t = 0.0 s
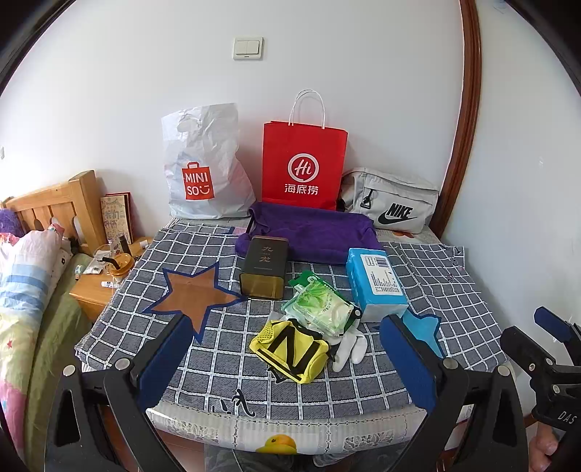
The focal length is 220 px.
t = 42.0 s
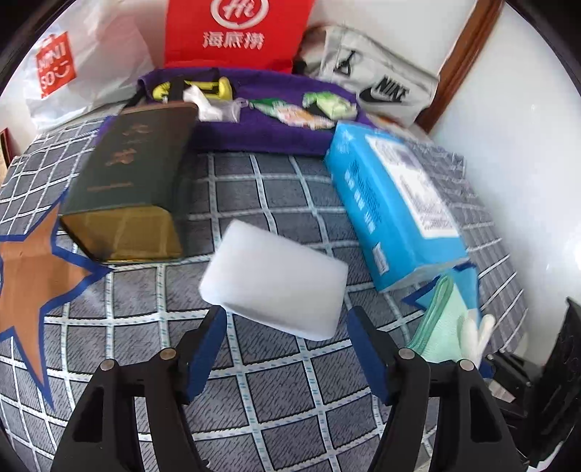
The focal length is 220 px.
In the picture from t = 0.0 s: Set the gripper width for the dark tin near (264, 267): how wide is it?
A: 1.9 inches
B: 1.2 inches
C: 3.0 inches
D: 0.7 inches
C

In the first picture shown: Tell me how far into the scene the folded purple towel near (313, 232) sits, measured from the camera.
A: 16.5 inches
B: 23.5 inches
B

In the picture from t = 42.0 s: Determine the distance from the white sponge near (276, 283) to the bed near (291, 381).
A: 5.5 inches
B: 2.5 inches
B

